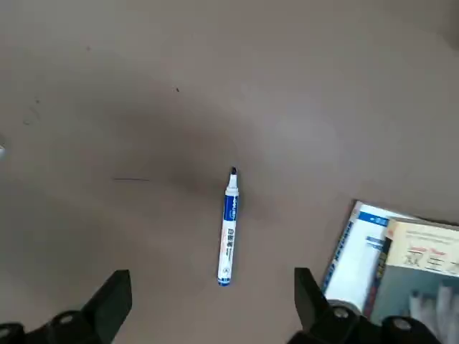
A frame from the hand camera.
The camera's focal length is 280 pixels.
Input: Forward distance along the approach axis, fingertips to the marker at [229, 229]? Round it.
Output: Approximately 6 in.
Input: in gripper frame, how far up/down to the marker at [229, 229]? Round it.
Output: Down by 1 in.
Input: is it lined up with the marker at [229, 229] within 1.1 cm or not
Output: No.
